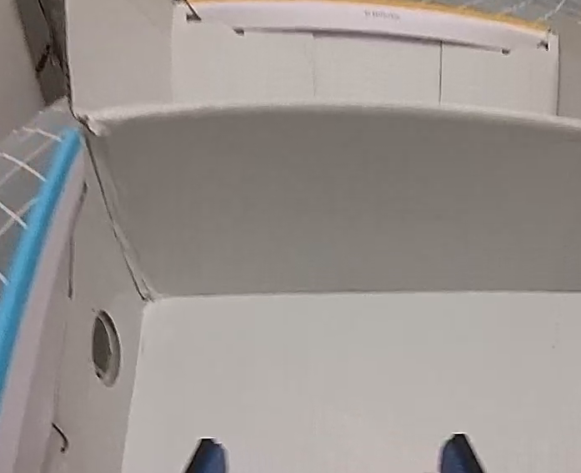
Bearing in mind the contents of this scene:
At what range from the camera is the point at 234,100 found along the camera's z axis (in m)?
0.199

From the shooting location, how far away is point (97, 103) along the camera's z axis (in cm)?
21.4

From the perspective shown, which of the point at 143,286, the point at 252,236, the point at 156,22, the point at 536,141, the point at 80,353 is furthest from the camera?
the point at 156,22

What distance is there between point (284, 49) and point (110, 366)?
11.61 inches

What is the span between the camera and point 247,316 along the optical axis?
0.887 feet

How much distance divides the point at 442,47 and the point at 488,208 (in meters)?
0.236

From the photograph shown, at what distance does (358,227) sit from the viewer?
0.803 ft

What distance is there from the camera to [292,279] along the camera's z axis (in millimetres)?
271

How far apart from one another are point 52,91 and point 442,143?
2.358 ft

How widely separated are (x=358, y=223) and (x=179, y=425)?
5.07 inches

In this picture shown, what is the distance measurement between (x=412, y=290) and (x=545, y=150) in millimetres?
111

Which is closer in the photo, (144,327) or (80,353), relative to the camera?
(80,353)

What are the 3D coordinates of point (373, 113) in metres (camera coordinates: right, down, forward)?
(0.032, -0.050, 0.200)

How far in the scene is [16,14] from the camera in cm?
68.4

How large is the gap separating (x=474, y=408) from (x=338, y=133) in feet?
0.483

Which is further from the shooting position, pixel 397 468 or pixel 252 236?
pixel 252 236

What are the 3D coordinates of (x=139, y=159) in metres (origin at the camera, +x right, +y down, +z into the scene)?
(-0.064, -0.034, 0.211)

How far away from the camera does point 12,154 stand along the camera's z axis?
382 millimetres

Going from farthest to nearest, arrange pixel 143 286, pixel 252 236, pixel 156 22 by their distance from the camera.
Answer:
pixel 156 22 → pixel 143 286 → pixel 252 236

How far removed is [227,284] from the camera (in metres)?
0.272

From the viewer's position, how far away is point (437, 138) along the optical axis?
20.9cm

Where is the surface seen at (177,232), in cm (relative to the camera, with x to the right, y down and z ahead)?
(-5.4, -0.3, 24.3)

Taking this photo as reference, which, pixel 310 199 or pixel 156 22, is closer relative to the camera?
pixel 310 199
